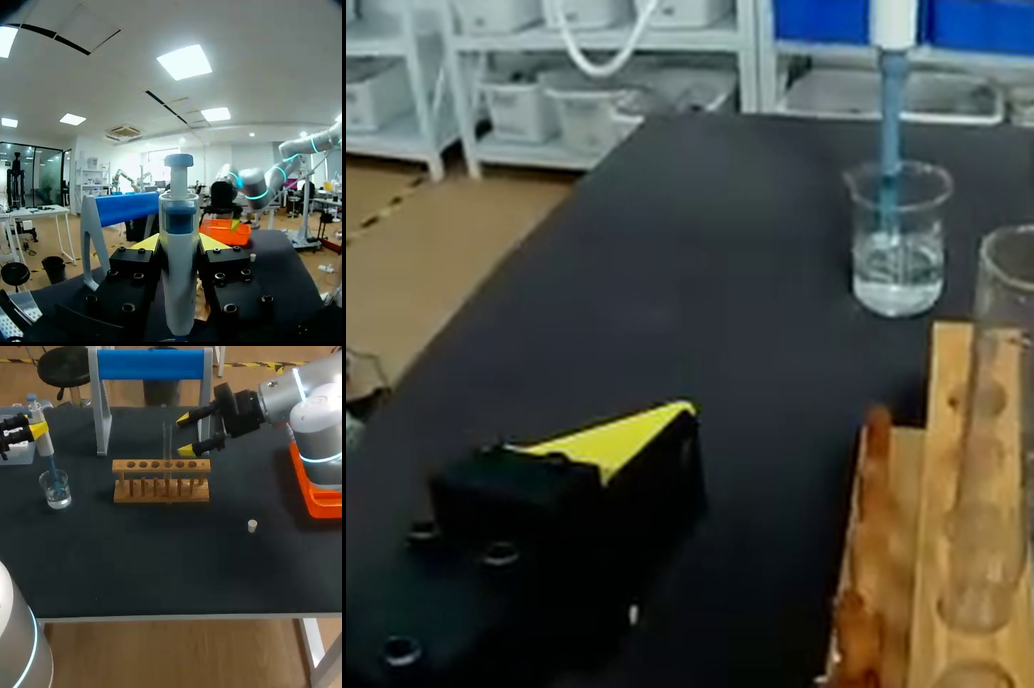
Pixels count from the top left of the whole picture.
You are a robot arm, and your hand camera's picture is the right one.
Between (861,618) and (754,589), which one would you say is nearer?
(861,618)

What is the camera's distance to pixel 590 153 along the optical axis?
7.302 ft

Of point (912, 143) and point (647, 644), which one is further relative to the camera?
point (912, 143)

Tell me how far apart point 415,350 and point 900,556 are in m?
1.692

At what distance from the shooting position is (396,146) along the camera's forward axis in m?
2.605

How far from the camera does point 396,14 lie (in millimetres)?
2798

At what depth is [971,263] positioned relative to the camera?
45.0 cm

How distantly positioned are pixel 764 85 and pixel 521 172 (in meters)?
1.078

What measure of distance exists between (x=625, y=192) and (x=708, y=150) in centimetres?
10.6

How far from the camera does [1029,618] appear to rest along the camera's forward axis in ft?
0.559

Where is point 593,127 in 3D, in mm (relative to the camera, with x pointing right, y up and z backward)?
(-340, 671, -2146)

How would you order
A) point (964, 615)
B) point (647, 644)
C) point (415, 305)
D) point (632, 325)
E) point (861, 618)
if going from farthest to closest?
point (415, 305), point (632, 325), point (647, 644), point (861, 618), point (964, 615)

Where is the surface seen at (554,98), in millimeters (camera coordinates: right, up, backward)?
(-485, 760, -2140)

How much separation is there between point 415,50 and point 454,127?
1.311ft

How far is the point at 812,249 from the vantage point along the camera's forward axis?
0.492m

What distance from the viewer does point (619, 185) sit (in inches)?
24.08

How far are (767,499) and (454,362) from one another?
0.231 meters

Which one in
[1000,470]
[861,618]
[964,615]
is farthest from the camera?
[861,618]

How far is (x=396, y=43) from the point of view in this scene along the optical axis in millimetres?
2282

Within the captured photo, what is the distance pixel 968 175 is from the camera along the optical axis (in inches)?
21.49

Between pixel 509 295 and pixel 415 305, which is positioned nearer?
pixel 509 295

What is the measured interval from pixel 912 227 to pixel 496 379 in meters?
0.276

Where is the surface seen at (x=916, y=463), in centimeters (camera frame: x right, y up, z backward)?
(10.2, -5.9, -30.8)
